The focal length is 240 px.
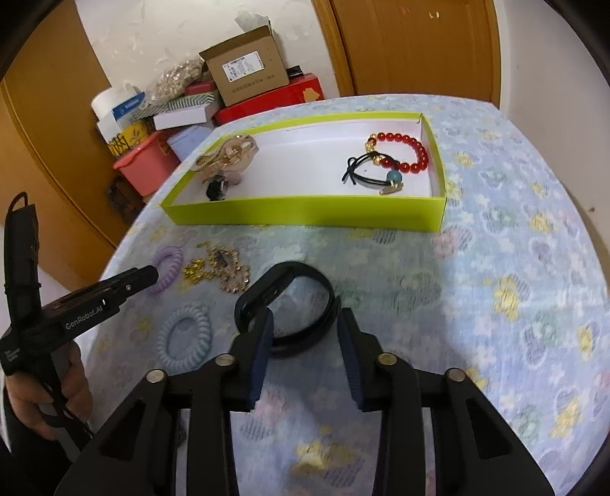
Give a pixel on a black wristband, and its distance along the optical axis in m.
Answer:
[290, 305], 0.149 m

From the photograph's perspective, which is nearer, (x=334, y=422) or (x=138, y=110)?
(x=334, y=422)

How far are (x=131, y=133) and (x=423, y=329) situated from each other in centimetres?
97.9

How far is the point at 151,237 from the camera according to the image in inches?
10.09

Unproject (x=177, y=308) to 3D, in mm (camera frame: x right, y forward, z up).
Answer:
(-107, 174, -44)

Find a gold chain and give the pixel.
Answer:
(217,269)

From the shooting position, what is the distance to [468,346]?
0.100m

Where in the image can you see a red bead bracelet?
(405, 150)

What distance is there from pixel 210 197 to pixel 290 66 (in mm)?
838

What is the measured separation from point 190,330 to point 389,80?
1.074 m

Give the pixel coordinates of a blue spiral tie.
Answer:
(185, 337)

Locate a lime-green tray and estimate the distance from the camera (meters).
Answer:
[305,210], 0.170 meters

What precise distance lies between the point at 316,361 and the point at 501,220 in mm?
174

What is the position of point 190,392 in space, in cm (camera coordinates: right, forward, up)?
(-3.7, 6.1, -4.5)

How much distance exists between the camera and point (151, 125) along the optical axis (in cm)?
64.2

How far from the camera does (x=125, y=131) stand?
0.579 meters

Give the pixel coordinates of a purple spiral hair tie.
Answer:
(172, 269)

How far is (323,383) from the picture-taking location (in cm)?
11.4

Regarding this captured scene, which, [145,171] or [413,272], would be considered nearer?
[413,272]

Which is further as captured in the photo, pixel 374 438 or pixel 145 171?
pixel 145 171

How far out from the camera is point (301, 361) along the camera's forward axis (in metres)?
0.125

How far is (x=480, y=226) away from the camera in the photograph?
13.9 centimetres

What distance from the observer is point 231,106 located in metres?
0.687
